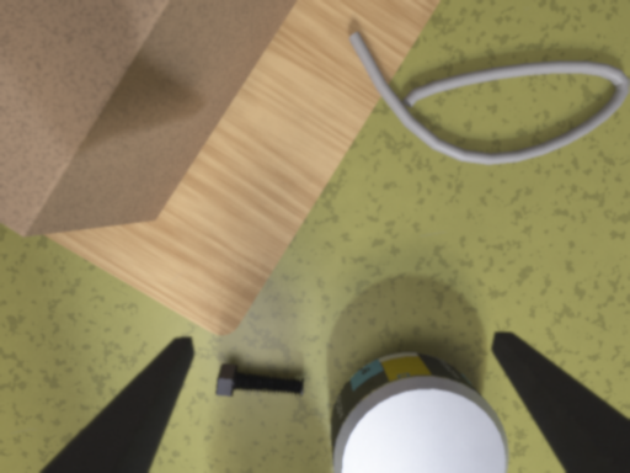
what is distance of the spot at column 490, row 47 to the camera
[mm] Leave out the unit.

182

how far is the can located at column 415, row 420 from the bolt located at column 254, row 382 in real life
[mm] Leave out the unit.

81

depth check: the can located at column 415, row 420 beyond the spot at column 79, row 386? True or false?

false

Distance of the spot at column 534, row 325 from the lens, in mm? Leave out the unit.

197

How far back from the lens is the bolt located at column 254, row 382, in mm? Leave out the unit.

184

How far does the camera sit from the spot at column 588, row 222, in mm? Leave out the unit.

192

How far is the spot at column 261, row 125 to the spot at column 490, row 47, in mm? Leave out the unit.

124

